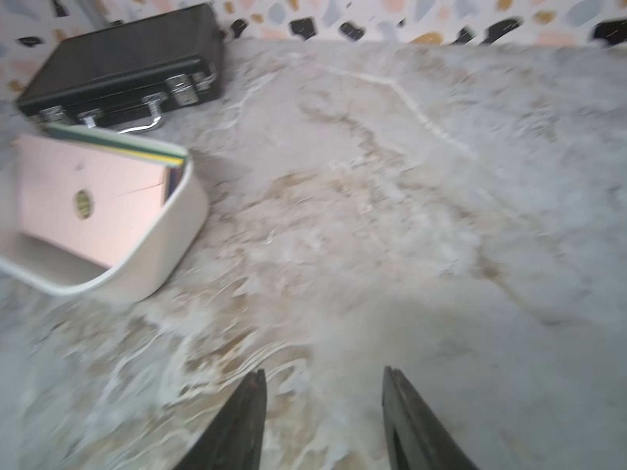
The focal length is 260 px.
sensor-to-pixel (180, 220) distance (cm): 25.5
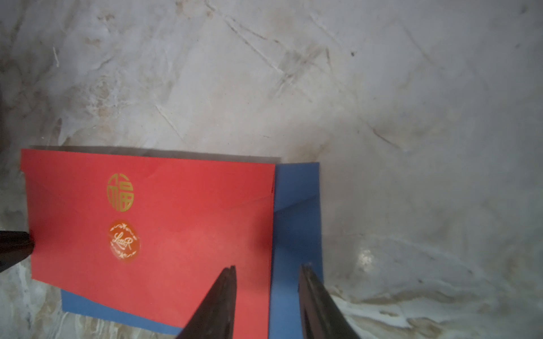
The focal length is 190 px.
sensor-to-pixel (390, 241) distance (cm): 10.2
